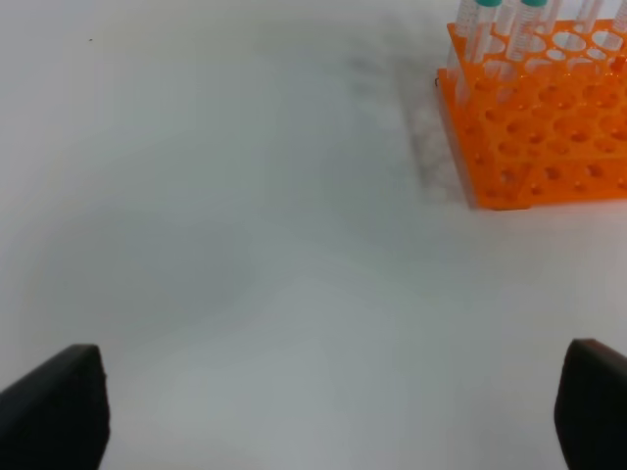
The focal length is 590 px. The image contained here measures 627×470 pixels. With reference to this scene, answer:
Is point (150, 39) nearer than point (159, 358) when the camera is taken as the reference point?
No

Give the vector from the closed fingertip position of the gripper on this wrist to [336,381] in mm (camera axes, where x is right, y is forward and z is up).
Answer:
(7, 236, -56)

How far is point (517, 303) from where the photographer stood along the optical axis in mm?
397

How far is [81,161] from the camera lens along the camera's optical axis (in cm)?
46.0

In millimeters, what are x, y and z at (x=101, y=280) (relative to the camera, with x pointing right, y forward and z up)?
(-144, 397, -28)

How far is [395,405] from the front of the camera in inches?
13.84

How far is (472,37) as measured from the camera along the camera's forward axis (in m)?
0.442

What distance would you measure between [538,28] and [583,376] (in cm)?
40.8

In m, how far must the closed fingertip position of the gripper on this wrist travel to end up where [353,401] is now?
0.239

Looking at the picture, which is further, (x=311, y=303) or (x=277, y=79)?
(x=277, y=79)

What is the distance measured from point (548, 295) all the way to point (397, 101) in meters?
0.212

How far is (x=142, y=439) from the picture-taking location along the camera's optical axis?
0.336 metres

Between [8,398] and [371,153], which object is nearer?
[8,398]

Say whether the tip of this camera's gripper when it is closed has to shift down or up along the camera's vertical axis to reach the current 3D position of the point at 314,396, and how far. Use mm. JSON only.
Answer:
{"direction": "down", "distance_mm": 64}

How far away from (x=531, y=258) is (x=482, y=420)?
5.01 inches

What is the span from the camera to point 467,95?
457mm

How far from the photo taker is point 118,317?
381mm

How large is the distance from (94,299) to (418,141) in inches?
10.80

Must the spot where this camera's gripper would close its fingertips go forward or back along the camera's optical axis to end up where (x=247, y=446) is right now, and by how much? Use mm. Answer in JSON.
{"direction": "forward", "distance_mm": 211}

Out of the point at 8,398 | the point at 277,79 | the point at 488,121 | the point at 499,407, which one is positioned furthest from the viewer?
the point at 277,79

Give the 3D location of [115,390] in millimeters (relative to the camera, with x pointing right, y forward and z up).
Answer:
(-120, 353, -89)

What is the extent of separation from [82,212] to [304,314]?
0.589 feet

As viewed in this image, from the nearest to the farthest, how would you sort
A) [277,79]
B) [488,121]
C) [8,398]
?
1. [8,398]
2. [488,121]
3. [277,79]

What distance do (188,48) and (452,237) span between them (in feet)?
0.988

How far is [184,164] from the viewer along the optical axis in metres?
0.462

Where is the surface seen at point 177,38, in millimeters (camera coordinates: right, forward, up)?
(-131, 556, 186)

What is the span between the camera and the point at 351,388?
35.7 centimetres
